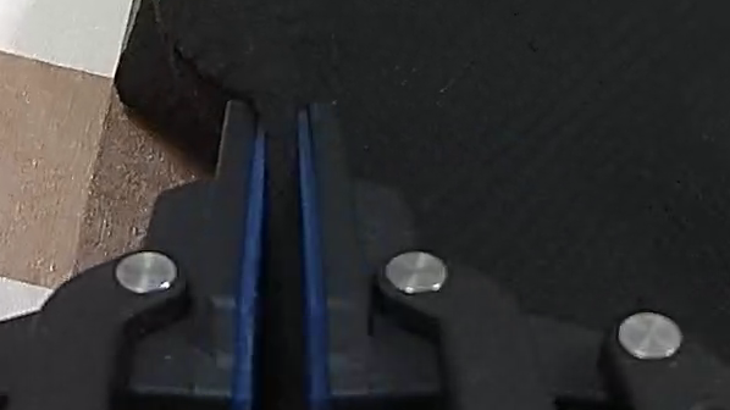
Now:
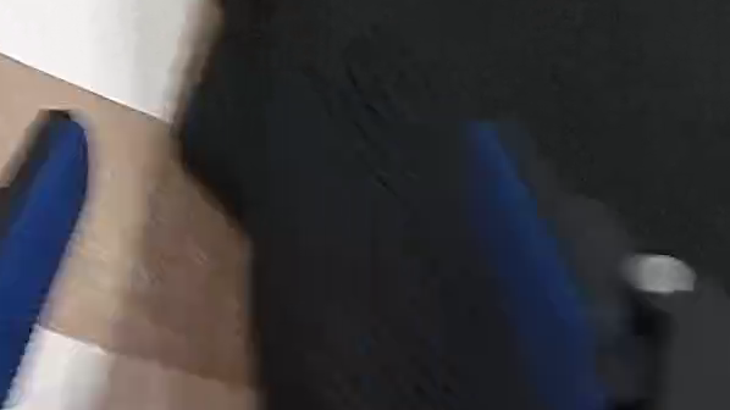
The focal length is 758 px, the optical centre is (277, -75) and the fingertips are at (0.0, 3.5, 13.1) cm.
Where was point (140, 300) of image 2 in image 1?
[93, 243]
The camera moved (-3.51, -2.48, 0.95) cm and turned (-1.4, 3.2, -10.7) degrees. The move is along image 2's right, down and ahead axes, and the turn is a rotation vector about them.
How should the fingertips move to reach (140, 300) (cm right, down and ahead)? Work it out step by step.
Same point in image 1: (93, 243)
Lens distortion: large, but it has little effect on this depth
Corrected for the turn = (93, 243) rotated by (1.4, -3.2, 10.7) degrees = (-5, 183)
Shift in x = -5 - 140 = -145 px
Pixels from centre = -5 - 277 = -282 px
Depth = (focal length * move right - pixels from centre * move ahead) / shift = (758 * (-3.51) - (-282) * 0.95) / (-145) = (-2660.58 - (-267.9)) / (-145) = -2392.68 / (-145) = 16.5 cm
Right of the camera ≈ -3.3 cm
Down from the camera ≈ 9.1 cm
From the fingertips = (right, down, depth) - fingertips = (-3.3, 9.1, 16.5) - (0.0, 3.5, 13.1) = (-3.3, 5.6, 3.4) cm
If I closed now, would that point be between the fingertips? no
